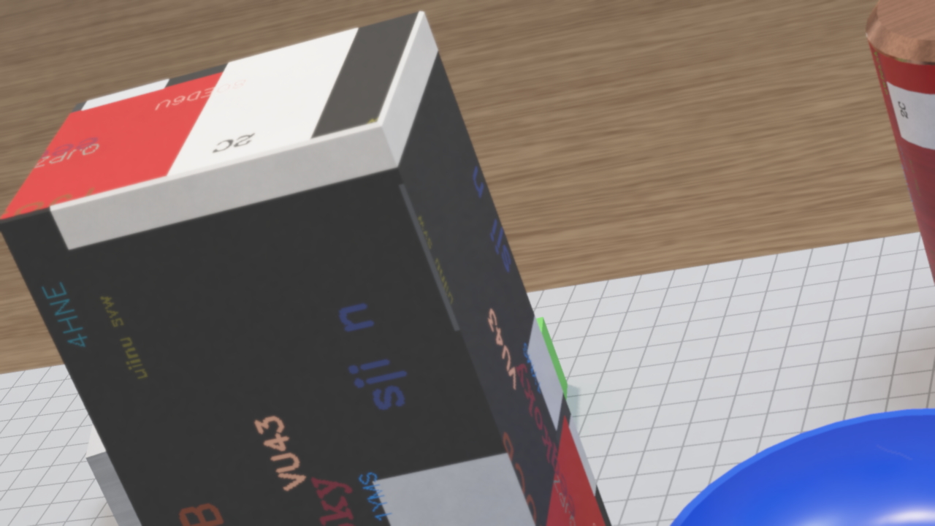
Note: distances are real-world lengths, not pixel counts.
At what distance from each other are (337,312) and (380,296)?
0.01 m

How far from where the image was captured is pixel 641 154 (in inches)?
113.00

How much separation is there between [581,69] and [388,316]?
2.71 m

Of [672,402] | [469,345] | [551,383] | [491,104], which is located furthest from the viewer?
[491,104]

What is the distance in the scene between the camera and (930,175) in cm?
58.1

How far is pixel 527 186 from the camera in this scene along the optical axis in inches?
114.16

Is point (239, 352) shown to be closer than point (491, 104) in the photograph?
Yes

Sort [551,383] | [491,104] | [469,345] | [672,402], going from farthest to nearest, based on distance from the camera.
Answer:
[491,104], [672,402], [551,383], [469,345]

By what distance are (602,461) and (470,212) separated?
0.14 m

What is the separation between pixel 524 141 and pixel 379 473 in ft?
8.26

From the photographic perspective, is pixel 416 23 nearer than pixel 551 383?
Yes

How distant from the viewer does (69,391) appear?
810 mm

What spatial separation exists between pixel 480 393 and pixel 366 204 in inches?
2.14

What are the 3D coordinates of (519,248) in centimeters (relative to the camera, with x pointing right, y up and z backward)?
(6.5, 1.9, -274.8)

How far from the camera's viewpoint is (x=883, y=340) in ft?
2.15

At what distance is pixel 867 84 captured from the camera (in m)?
2.83

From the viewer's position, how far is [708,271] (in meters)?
0.73

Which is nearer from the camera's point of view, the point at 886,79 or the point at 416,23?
the point at 416,23

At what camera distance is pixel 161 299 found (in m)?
0.51

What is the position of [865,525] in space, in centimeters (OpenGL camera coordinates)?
(10.3, -6.8, -57.0)

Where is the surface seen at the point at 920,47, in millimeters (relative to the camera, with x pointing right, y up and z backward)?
(116, 55, -562)

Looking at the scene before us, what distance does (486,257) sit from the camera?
1.782 ft

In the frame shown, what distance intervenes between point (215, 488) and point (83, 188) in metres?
0.08
